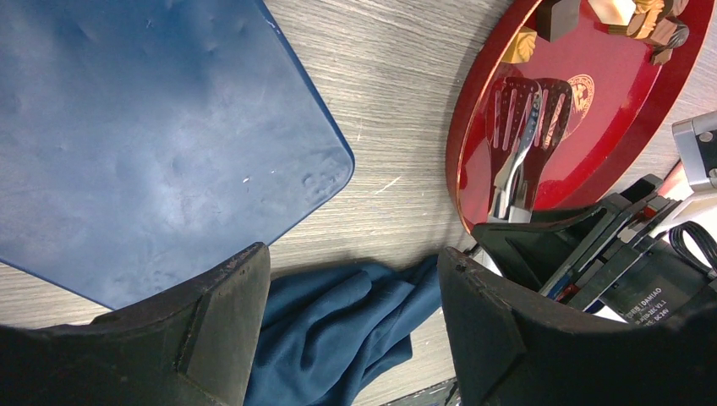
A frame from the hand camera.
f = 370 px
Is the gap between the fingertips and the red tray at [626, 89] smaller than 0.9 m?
yep
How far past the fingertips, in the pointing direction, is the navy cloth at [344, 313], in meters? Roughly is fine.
Looks like 0.05 m.
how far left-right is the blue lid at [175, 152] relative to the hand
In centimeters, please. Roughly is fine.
10 cm left to line up with the blue lid at [175, 152].
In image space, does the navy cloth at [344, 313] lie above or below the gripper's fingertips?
The navy cloth at [344, 313] appears below the gripper's fingertips in the frame.
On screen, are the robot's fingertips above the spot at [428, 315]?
Yep.
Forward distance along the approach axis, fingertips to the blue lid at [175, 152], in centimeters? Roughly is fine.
The blue lid at [175, 152] is 7 cm ahead.
